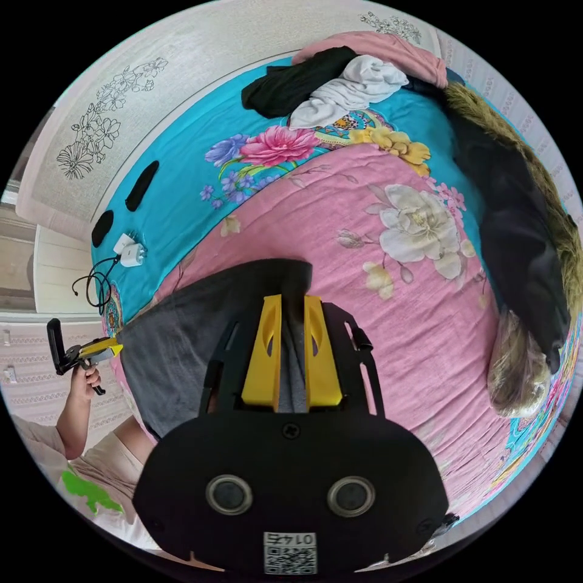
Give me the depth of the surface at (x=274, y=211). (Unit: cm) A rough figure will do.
19 centimeters
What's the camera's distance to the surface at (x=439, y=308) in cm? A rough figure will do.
14 centimeters
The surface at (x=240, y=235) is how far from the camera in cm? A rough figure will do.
20 centimeters
